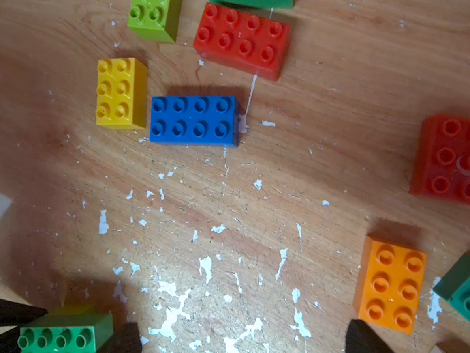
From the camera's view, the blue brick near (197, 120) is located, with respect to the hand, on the left.
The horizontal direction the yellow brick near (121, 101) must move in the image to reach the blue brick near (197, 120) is right.
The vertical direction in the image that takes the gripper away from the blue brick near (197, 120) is down.
